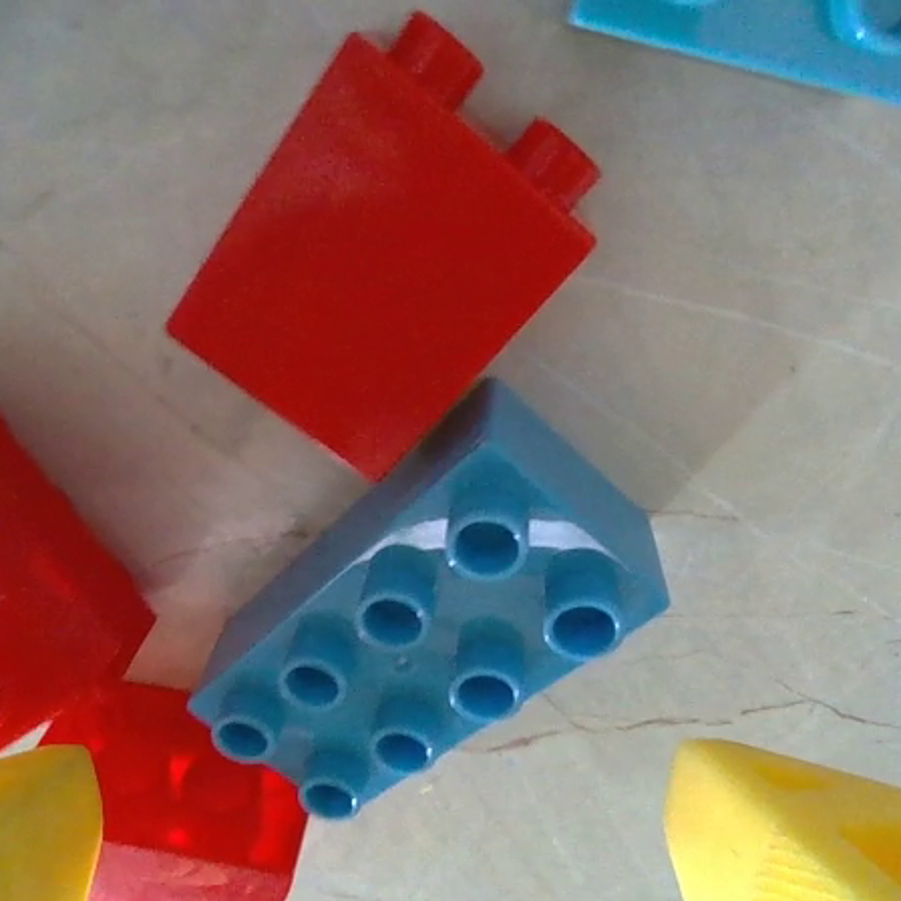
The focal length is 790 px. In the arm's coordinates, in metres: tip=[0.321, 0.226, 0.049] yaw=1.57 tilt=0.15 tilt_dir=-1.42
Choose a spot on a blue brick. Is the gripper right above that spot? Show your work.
Blue brick: at (437, 604)
Where the gripper would land: (395, 694)
Gap right in the image ≈ 0.005 m
Gap up in the image ≈ 0.014 m
Image right, in the arm's axes = (cos(yaw), sin(yaw)) = (cos(1.57), sin(1.57)) = (0.001, 1.000)
Image up, in the arm's axes = (-sin(yaw), cos(yaw)) = (-1.000, 0.001)
Move = gap right × image right + gap up × image up = 0.005 × (0.001, 1.000) + 0.014 × (-1.000, 0.001) = (-0.014, 0.005) m
New position = tip + move = (0.321, 0.226) + (-0.014, 0.005) = (0.307, 0.231) m
Length of the move = √((-0.014)² + 0.005²) = 0.015 m
Lined up (within 0.02 m)? 0.015 < 0.02, so yes
